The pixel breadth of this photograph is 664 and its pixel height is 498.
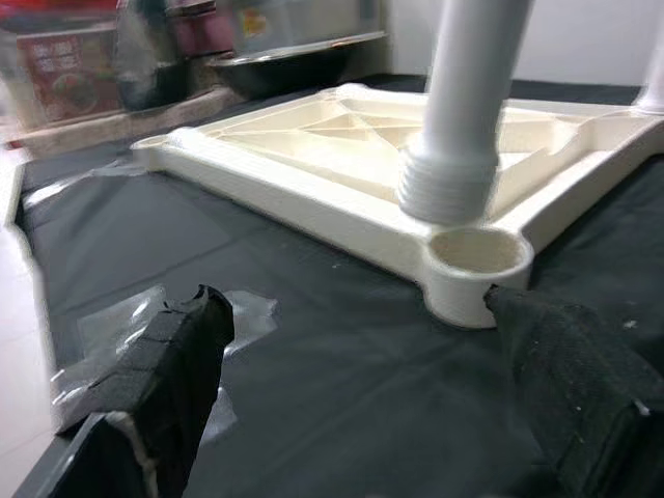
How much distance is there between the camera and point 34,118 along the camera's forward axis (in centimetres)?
92.9

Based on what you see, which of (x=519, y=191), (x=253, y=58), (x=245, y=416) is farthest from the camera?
(x=253, y=58)

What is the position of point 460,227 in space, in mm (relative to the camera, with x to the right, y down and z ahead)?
(64, -10, 218)

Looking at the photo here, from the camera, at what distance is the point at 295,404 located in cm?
18.6

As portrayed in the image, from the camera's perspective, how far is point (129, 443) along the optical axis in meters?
0.063

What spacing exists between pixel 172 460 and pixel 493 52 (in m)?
0.174

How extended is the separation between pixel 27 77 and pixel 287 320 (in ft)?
3.236

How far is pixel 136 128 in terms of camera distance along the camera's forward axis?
992 millimetres

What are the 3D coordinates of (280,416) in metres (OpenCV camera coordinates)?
(-0.023, 0.072, 0.181)

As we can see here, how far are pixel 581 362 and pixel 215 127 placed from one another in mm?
548

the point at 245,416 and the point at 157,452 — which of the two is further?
the point at 245,416

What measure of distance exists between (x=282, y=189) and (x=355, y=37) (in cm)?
64.8

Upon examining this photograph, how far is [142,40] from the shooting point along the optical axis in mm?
958

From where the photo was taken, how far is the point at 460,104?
182mm

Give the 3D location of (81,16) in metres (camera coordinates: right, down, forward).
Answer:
(-0.536, -0.490, 0.896)

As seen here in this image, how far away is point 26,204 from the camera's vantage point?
477mm

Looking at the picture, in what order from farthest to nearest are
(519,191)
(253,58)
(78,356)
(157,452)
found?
(253,58)
(519,191)
(78,356)
(157,452)

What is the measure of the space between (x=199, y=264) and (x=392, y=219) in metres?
0.146

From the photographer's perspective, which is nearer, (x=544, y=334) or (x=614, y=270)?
(x=544, y=334)

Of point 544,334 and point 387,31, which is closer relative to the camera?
point 544,334

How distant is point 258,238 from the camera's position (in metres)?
0.332

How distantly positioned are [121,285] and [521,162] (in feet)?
1.000

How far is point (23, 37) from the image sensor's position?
2.842 feet
